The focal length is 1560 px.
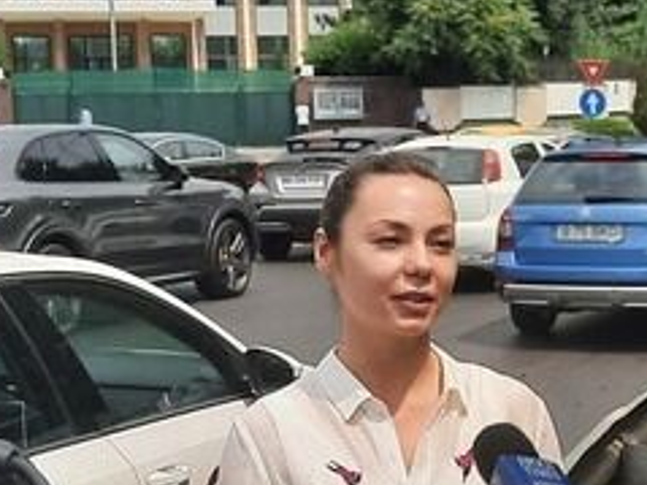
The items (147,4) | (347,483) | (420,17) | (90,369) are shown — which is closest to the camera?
(347,483)

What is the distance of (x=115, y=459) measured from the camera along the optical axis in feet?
12.8

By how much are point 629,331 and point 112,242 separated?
458cm

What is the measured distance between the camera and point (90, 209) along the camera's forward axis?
13643mm

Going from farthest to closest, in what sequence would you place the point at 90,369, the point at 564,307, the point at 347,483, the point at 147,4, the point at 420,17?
the point at 147,4
the point at 420,17
the point at 564,307
the point at 90,369
the point at 347,483

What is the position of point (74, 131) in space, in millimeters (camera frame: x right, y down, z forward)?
(-2198, -979, 14079)

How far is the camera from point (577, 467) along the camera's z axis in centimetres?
411

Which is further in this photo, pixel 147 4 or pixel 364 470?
pixel 147 4

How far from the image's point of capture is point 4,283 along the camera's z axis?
4.06 m

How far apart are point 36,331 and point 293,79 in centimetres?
4566

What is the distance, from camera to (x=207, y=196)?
49.8 ft

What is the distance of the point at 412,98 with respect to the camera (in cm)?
4790

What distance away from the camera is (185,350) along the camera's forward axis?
463cm

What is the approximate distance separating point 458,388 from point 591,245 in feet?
31.0

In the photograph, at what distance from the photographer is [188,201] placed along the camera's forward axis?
48.8 feet

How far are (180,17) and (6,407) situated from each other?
235 feet

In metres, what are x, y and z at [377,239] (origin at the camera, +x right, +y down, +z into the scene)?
(0.09, 0.00, 2.45)

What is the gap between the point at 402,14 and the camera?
4684 cm

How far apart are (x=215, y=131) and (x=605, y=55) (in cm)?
1350

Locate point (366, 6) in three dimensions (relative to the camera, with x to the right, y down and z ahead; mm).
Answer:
(1347, -7205, 48122)

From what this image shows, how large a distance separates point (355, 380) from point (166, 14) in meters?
72.7

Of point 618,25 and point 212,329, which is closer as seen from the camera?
point 212,329

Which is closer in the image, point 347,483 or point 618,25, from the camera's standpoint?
point 347,483
